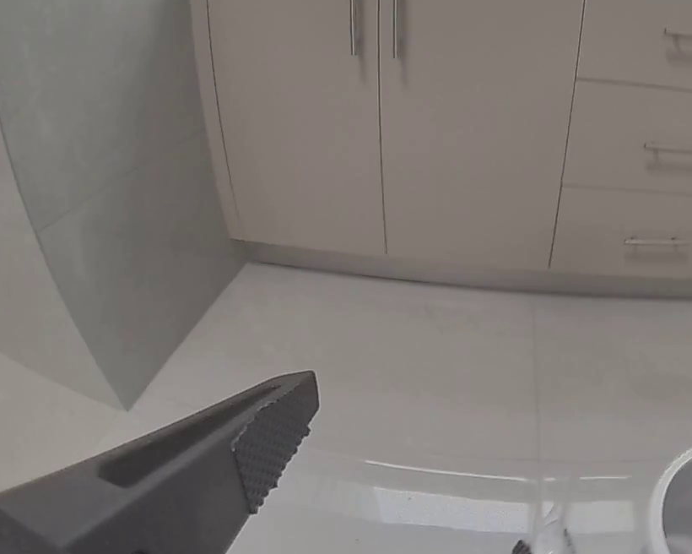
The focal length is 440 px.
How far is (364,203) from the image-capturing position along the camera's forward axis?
0.963m

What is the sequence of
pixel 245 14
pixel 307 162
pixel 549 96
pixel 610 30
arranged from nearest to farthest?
pixel 610 30
pixel 549 96
pixel 245 14
pixel 307 162

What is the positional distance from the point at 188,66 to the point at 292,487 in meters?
0.811

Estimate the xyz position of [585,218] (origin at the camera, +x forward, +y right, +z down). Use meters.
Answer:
(0.808, 0.487, -0.108)

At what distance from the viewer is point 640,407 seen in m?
0.723

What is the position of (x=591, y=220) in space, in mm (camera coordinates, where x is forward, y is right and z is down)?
(808, 502, -103)

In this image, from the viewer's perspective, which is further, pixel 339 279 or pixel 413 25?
pixel 339 279

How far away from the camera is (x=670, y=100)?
1.957 ft

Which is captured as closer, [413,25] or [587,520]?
[587,520]

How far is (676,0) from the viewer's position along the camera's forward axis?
488 millimetres

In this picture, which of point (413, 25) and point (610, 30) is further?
point (413, 25)

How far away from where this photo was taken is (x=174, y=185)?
36.73 inches

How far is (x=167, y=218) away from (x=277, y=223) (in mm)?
252

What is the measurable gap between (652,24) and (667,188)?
345 mm

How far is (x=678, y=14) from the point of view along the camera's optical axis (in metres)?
0.501

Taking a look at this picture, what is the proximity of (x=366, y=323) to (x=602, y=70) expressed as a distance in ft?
2.430

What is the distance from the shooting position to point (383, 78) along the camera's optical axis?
2.546 feet

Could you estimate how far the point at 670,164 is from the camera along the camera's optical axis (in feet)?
2.199

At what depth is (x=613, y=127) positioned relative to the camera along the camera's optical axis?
0.671 m

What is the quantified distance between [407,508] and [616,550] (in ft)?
1.072

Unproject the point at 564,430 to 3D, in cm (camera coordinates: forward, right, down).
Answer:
(73.5, 37.3, 29.9)

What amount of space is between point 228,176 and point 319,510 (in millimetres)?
714

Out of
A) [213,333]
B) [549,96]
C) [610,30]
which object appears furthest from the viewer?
[213,333]
